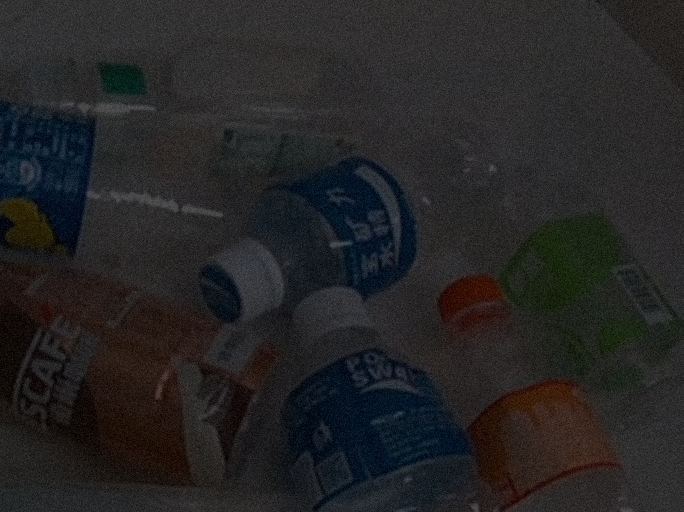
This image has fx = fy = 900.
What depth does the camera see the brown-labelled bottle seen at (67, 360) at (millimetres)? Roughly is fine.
295
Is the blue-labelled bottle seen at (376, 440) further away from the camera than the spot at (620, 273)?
no
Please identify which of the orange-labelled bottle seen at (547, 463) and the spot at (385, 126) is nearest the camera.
orange-labelled bottle seen at (547, 463)
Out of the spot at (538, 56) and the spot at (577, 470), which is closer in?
spot at (577, 470)
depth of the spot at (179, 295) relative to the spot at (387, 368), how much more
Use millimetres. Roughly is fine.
50
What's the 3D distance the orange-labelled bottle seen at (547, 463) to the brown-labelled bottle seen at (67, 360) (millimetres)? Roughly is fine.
176
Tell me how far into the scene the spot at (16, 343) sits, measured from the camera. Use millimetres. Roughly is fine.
298
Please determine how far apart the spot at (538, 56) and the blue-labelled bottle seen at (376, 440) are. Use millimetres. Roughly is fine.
420
